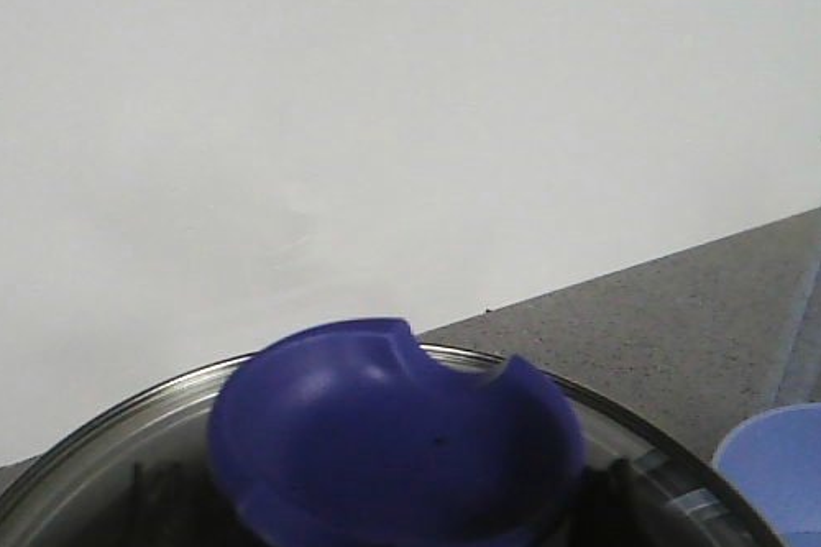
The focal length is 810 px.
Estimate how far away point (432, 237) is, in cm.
48.0
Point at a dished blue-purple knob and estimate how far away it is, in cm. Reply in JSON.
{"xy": [381, 464], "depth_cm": 12.4}
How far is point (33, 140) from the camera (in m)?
0.334
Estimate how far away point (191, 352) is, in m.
0.425
